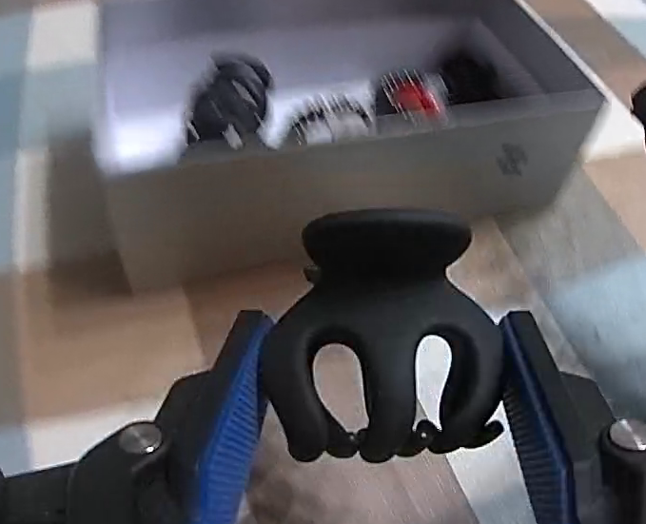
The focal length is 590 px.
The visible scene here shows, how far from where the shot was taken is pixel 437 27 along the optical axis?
263 millimetres

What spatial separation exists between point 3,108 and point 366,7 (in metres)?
0.183

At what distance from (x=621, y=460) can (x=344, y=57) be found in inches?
9.06

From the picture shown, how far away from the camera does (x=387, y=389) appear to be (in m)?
0.106

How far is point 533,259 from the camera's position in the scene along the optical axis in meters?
0.230

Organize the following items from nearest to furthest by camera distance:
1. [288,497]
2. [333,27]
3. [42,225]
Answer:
[288,497] → [42,225] → [333,27]

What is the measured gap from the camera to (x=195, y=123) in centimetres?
19.9

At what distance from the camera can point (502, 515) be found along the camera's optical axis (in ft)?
0.555

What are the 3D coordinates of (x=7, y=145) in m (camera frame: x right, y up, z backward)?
(-0.146, 0.048, -0.237)

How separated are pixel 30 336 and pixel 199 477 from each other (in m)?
0.141

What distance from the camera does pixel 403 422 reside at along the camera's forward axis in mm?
105

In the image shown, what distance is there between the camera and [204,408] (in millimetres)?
91

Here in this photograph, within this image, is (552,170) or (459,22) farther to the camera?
(459,22)

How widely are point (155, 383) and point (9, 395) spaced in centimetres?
5.2

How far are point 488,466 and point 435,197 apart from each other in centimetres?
9.8

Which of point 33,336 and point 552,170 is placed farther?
point 552,170

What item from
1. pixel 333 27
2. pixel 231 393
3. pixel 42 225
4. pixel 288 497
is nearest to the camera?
pixel 231 393

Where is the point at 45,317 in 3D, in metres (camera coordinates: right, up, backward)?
(-0.100, -0.022, -0.193)

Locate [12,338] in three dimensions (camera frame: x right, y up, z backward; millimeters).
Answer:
(-111, -30, -187)

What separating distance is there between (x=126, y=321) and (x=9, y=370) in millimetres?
46

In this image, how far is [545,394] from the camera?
0.293 feet

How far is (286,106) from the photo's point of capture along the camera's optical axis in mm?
265

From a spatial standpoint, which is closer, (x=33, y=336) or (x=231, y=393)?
(x=231, y=393)
